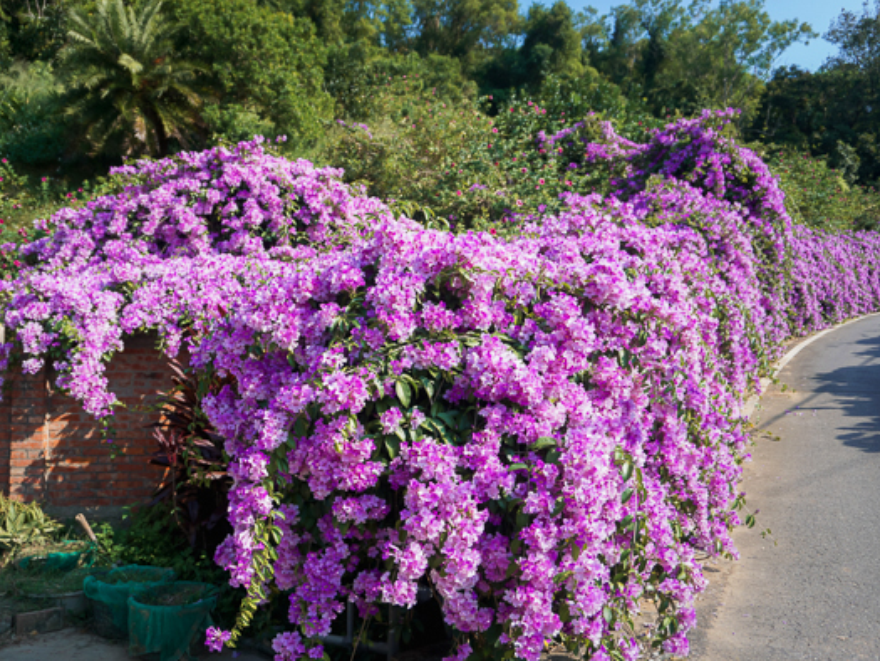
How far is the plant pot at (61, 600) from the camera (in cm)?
444.9
